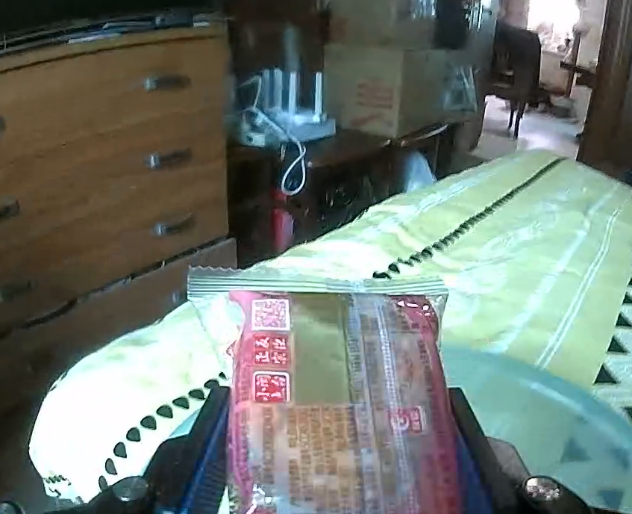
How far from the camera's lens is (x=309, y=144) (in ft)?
4.62

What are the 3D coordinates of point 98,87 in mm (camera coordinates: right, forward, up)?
(-439, 806, 346)

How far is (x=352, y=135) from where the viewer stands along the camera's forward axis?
1.53 m

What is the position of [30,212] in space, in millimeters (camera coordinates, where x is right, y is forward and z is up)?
(-574, 790, 98)

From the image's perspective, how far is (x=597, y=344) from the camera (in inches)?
19.62

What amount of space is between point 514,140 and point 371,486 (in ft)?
12.52

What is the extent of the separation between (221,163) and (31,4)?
2.087ft

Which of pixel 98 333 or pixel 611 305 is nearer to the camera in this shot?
pixel 611 305

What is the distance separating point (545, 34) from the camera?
3.88 m

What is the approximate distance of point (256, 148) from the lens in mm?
1253

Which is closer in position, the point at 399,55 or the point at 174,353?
the point at 174,353

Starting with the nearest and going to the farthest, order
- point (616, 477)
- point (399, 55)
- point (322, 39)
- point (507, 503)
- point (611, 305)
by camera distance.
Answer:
point (507, 503)
point (616, 477)
point (611, 305)
point (399, 55)
point (322, 39)

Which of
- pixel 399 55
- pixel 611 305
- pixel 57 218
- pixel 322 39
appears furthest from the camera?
pixel 322 39

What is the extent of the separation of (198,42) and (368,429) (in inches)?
40.79

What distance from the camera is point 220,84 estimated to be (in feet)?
3.37

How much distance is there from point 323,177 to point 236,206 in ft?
0.91

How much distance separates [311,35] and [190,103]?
78.5 cm

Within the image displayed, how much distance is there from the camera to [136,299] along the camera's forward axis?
1.07m

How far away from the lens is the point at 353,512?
0.244 ft

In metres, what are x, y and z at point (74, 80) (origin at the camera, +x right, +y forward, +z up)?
(-0.473, 0.761, 0.352)

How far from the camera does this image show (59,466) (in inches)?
14.76

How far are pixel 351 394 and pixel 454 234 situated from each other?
0.65 metres

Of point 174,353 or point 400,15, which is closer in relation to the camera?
point 174,353
